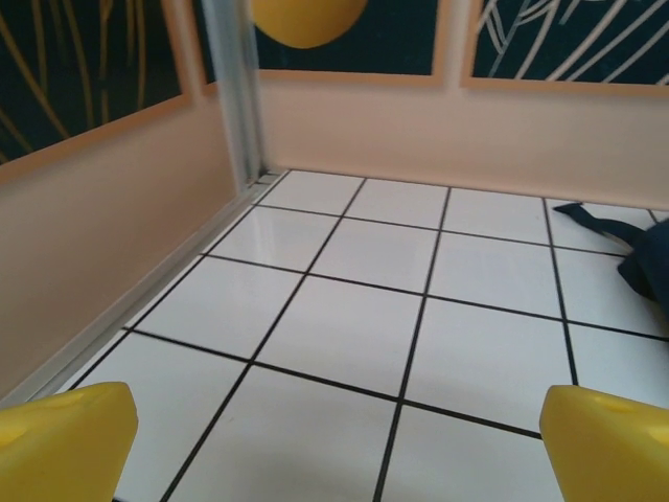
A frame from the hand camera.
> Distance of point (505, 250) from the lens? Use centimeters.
36.8 centimeters
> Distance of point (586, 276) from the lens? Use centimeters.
33.3 centimeters
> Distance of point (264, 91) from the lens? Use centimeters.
52.4 centimeters
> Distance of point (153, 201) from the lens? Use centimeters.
40.6 centimeters
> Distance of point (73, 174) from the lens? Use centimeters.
32.5 centimeters
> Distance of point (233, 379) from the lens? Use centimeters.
26.1 centimeters
